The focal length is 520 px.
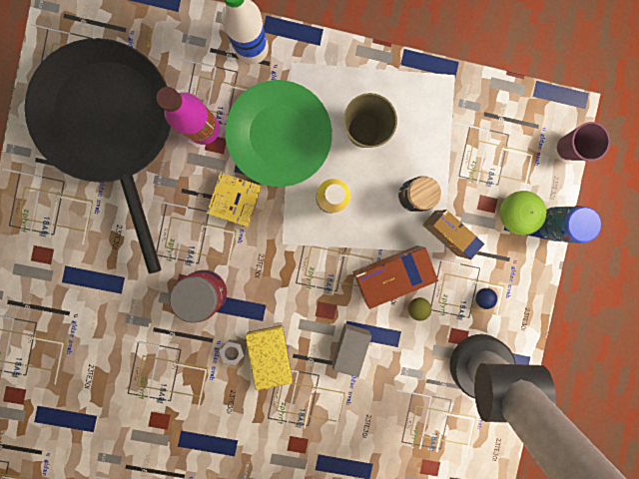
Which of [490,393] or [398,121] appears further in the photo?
[398,121]

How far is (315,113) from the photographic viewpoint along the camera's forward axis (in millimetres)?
936

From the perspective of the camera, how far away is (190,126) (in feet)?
2.623

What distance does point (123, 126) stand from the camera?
94.1 centimetres

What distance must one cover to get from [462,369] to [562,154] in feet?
1.434

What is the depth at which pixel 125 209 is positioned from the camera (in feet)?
3.121

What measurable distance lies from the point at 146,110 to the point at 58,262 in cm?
31.1

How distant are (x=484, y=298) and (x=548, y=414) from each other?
0.938ft

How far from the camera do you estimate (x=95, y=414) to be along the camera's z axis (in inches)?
37.98

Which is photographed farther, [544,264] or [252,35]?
[544,264]

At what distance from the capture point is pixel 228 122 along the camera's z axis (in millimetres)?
928

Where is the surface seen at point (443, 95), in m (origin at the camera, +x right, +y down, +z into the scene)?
(0.229, -0.265, 0.951)

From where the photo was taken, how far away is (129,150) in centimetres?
94.3

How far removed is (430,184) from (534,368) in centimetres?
33.6

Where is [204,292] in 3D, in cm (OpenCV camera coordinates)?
(-18.6, 8.7, 86.2)

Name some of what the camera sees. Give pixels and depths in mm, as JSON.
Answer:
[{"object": "jar", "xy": [419, 194], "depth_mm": 861}, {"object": "block", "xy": [351, 350], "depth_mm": 919}, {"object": "box", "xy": [234, 200], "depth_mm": 927}]

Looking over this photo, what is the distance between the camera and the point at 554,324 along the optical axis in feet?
5.576
